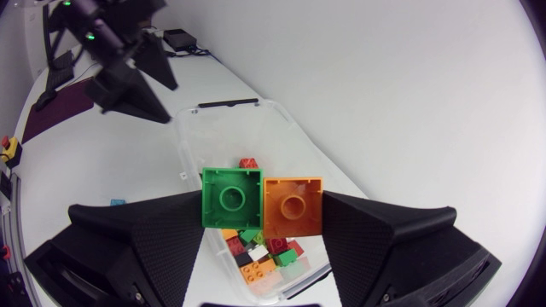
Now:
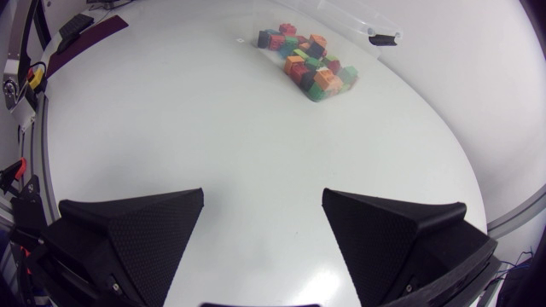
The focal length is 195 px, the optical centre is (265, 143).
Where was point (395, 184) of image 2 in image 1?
out of view
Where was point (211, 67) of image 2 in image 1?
hidden
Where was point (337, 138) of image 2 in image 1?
out of view
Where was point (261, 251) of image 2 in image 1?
out of view
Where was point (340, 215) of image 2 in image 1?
on the gripper
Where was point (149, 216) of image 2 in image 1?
on the gripper
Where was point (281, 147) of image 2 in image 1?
out of view
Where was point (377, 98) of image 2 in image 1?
hidden
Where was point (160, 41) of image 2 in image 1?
[109, 156]
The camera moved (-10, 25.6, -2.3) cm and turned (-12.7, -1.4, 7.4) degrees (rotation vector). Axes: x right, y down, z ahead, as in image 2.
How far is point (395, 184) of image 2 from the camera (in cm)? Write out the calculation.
In image 1: out of view, so can't triangulate
Depth ≈ 27.5 cm
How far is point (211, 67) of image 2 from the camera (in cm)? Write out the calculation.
In image 1: hidden, so can't triangulate
Depth ≈ 34.9 cm
